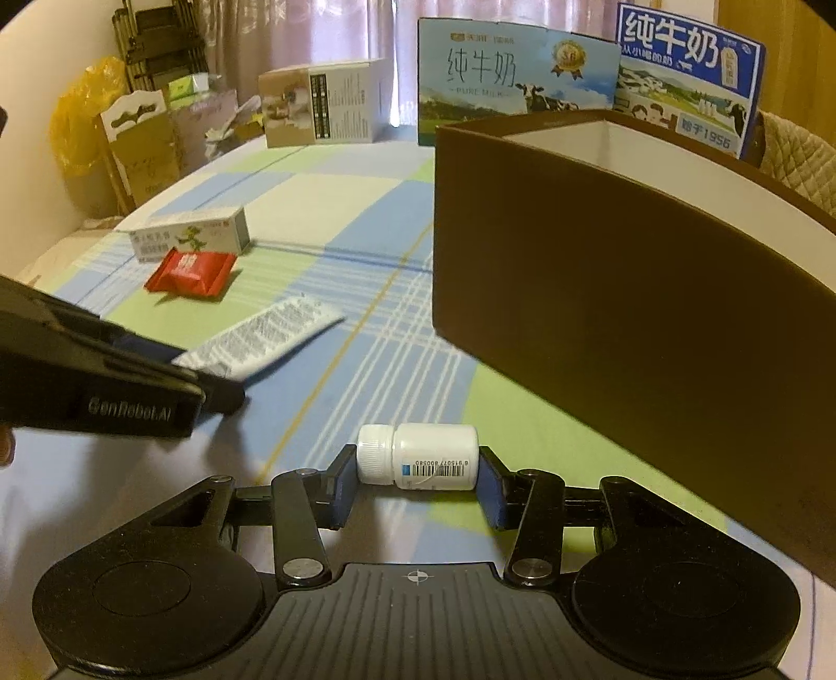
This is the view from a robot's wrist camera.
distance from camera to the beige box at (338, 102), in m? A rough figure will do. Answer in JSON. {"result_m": 0.48}
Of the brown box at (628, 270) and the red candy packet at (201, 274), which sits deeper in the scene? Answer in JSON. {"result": "red candy packet"}
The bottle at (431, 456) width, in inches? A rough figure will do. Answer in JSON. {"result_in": 1}
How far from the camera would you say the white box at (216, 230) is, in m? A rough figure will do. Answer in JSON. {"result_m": 0.29}
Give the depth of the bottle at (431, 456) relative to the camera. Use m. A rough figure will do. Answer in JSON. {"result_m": 0.13}
